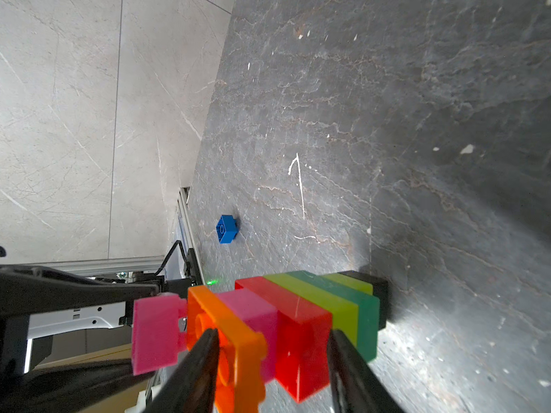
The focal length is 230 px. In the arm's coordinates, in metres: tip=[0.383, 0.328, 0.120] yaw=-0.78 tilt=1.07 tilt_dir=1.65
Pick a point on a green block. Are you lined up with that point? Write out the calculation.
Green block: at (344, 310)
Where the gripper would land, going straight down: (278, 339)
Error right in the image ≈ -0.001 m
Error up in the image ≈ 0.004 m
Image right, in the arm's axes = (cos(yaw), sin(yaw)) = (cos(-0.78), sin(-0.78)) = (0.711, -0.703)
Image up, in the arm's axes = (-sin(yaw), cos(yaw)) = (0.703, 0.711)
Move = error right · image right + error up · image up = -0.001 · (0.711, -0.703) + 0.004 · (0.703, 0.711) = (0.002, 0.004) m
Target = tip + move = (0.383, 0.328) + (0.002, 0.004) = (0.385, 0.332) m
Length of the move = √(0.002² + 0.004²) = 0.004 m
Lined up (within 0.02 m)? 0.004 < 0.02, so yes
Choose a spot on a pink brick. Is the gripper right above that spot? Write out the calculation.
Pink brick: at (158, 339)
Where the gripper would land, going straight down: (278, 339)
Error right in the image ≈ -0.061 m
Error up in the image ≈ -0.011 m
Image right, in the arm's axes = (cos(yaw), sin(yaw)) = (cos(-0.78), sin(-0.78)) = (0.711, -0.703)
Image up, in the arm's axes = (-sin(yaw), cos(yaw)) = (0.703, 0.711)
Move = error right · image right + error up · image up = -0.061 · (0.711, -0.703) + (-0.011) · (0.703, 0.711) = (-0.051, 0.035) m
Target = tip + move = (0.383, 0.328) + (-0.051, 0.035) = (0.332, 0.363) m
Length of the move = √((-0.051)² + 0.035²) = 0.062 m
Lined up (within 0.02 m)? 0.062 ≥ 0.02, so no
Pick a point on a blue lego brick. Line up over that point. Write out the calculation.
Blue lego brick: at (227, 230)
Where the gripper would land, going straight down: (278, 339)
Error right in the image ≈ -0.256 m
Error up in the image ≈ 0.057 m
Image right, in the arm's axes = (cos(yaw), sin(yaw)) = (cos(-0.78), sin(-0.78)) = (0.711, -0.703)
Image up, in the arm's axes = (-sin(yaw), cos(yaw)) = (0.703, 0.711)
Move = error right · image right + error up · image up = -0.256 · (0.711, -0.703) + 0.057 · (0.703, 0.711) = (-0.142, 0.220) m
Target = tip + move = (0.383, 0.328) + (-0.142, 0.220) = (0.241, 0.548) m
Length of the move = √((-0.142)² + 0.220²) = 0.262 m
Lined up before moving (within 0.02 m)? 0.262 ≥ 0.02, so no
